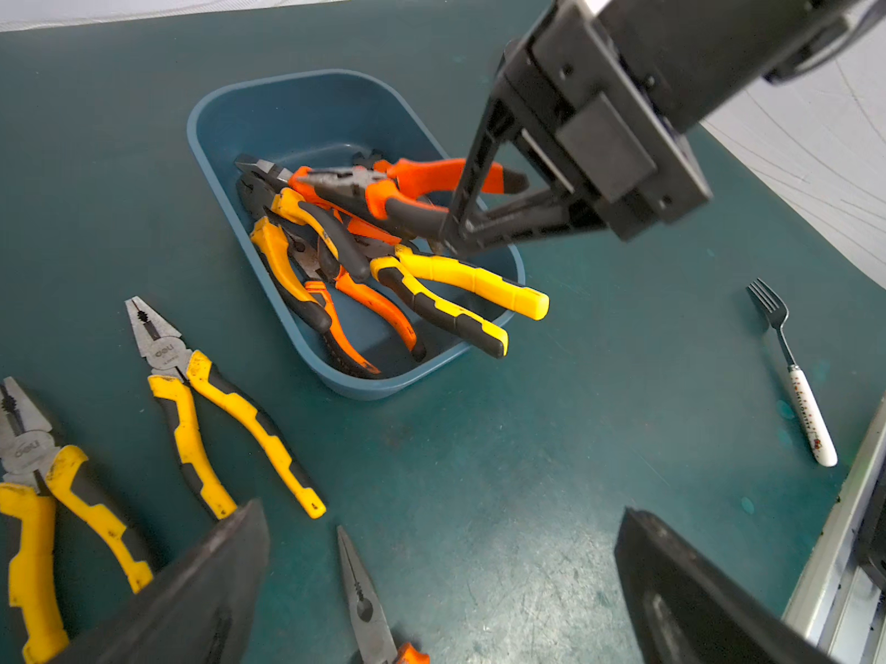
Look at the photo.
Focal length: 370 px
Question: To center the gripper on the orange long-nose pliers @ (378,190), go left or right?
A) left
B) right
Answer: A

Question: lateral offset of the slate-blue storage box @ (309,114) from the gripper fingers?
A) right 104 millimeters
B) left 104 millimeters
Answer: B

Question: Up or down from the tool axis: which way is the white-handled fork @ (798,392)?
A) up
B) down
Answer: B

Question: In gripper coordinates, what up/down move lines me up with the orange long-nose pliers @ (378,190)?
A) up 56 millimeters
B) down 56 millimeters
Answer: A

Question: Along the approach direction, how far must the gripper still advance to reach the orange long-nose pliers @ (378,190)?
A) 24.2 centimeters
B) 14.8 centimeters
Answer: B

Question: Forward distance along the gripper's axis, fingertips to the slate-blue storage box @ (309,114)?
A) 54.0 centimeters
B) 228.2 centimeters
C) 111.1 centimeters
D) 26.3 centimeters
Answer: D

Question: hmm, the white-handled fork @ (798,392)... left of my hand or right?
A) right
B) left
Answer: A

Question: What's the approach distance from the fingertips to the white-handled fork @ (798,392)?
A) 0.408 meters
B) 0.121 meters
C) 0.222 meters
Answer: C

